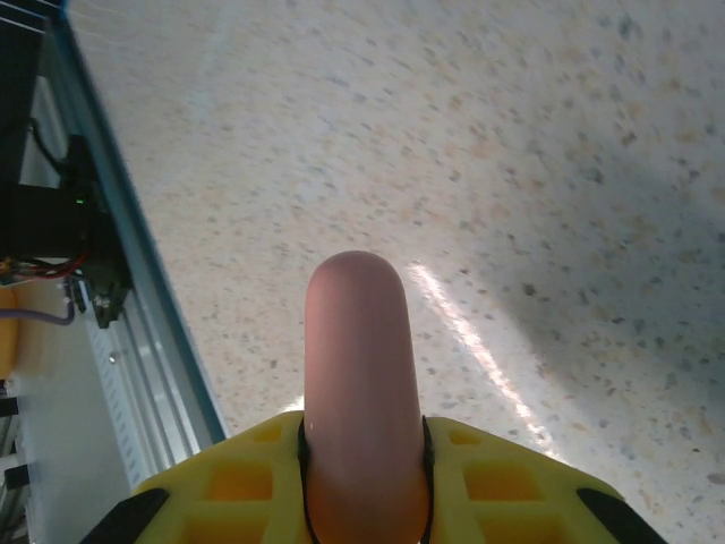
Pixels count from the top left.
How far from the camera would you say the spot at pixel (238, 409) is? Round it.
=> 25 cm.
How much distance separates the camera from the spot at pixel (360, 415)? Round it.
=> That's 7 cm.
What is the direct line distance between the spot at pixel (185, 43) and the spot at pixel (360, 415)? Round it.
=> Just about 30 cm.
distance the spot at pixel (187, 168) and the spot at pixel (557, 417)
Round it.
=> Looks like 26 cm.
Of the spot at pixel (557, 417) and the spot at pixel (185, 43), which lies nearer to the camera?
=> The spot at pixel (557, 417) is in front.
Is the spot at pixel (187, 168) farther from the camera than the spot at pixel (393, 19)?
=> Yep.
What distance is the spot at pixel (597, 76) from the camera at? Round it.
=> The spot at pixel (597, 76) sits about 12 cm away.
